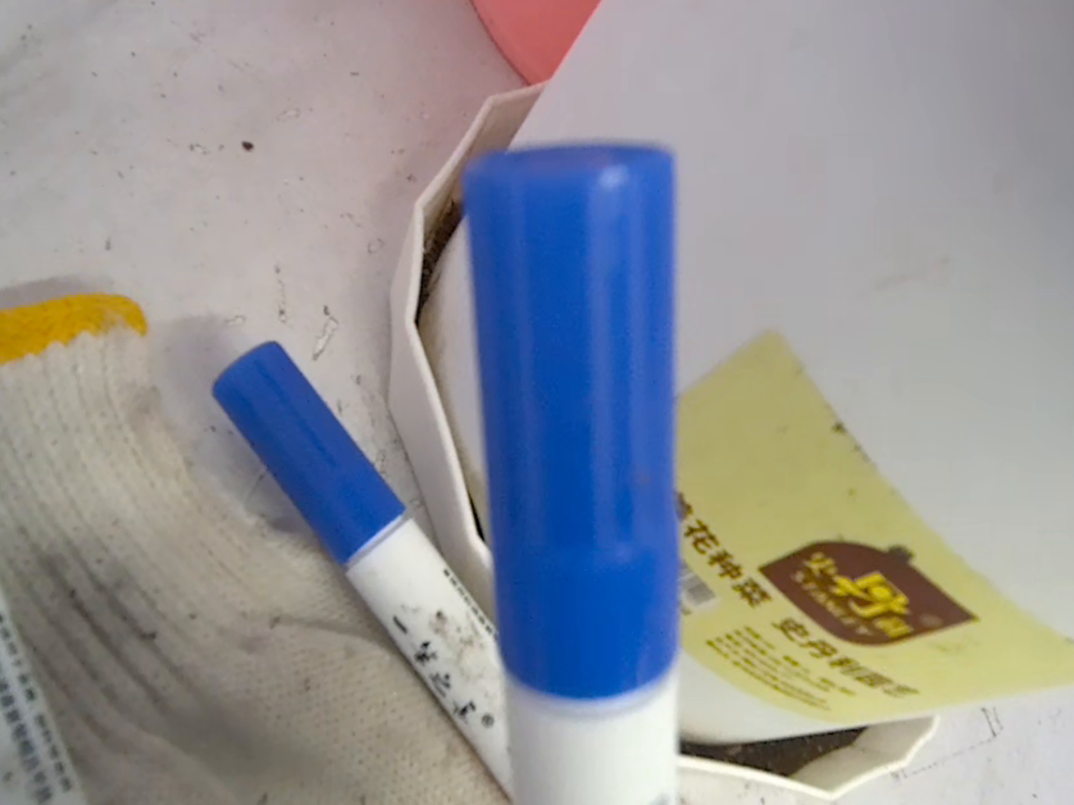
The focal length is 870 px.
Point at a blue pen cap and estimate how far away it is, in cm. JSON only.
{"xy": [568, 208], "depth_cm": 4.9}
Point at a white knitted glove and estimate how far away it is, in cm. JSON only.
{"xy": [286, 780], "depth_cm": 12.8}
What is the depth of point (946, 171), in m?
0.08
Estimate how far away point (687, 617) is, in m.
0.13
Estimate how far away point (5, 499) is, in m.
0.12
